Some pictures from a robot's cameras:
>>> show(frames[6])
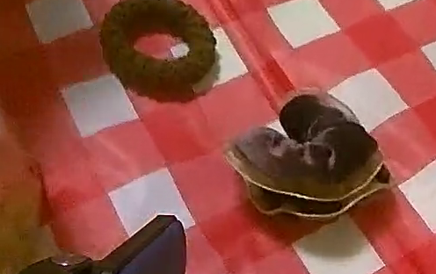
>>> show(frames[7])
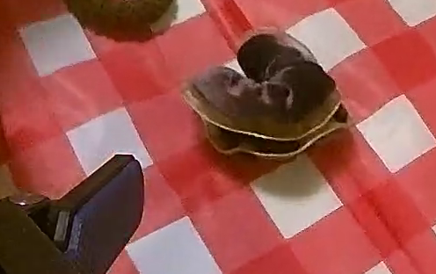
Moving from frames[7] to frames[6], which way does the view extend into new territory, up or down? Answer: up
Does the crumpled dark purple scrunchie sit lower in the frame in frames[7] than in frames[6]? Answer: no
